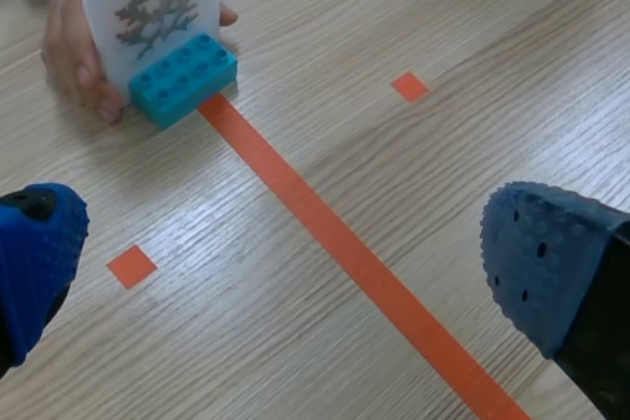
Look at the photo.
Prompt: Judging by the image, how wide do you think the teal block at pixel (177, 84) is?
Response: About 3.7 centimeters, judging by the image.

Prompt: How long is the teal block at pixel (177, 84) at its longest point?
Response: Roughly 6.7 centimeters.

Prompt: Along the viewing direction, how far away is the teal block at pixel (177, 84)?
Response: 35.5 centimeters.

